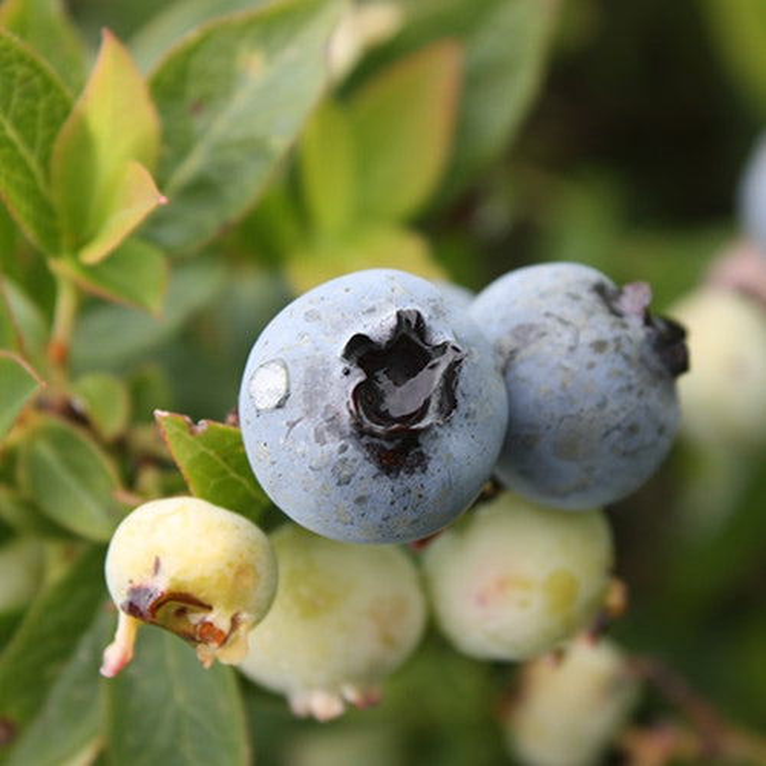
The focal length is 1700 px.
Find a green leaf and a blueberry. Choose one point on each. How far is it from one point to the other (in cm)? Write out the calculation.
Green leaf: pixel (108, 158), depth: about 11.1 cm
Blueberry: pixel (371, 408), depth: about 8.6 cm
Offset across the image: about 2.4 cm
Depth offset = 11.1 - 8.6 = 2.5 cm
Straight-line distance = sqrt(offset across the image^2 + depth offset^2) = sqrt(2.4^2 + 2.5^2) = 3.5 cm
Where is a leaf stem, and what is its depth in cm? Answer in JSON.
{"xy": [63, 322], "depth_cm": 11.8}
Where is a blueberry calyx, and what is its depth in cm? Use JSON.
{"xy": [403, 379], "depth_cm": 8.8}
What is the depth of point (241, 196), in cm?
11.9
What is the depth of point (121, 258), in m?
0.11
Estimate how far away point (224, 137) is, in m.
0.12
